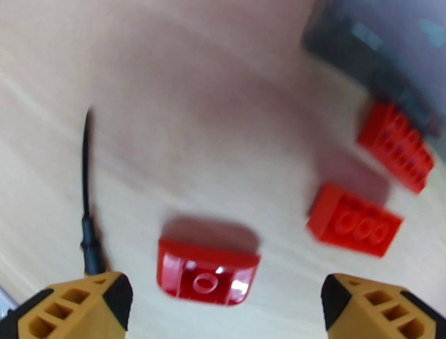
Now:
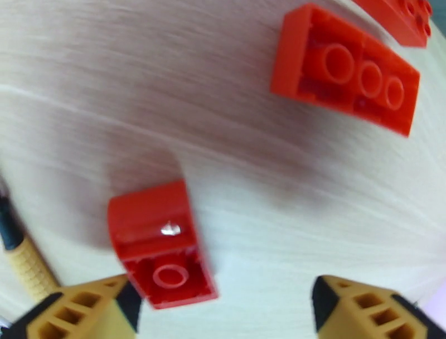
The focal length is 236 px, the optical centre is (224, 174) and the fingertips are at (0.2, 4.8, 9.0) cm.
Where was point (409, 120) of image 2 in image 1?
[385, 248]
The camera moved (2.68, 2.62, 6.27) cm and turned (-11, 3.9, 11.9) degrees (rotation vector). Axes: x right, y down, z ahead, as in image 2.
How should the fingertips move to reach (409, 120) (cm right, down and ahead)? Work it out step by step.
Match in image 1: (385, 248)
Lens distortion: too large to triangulate
Estimated depth ≈ 7.4 cm
Right of the camera ≈ 8.0 cm
Down from the camera ≈ -2.3 cm
Offset = (right, down, depth) - fingertips = (8.0, -2.3, 7.4) - (0.2, 4.8, 9.0) = (7.8, -7.1, -1.6) cm
If I closed now, would that point be between the fingertips? no
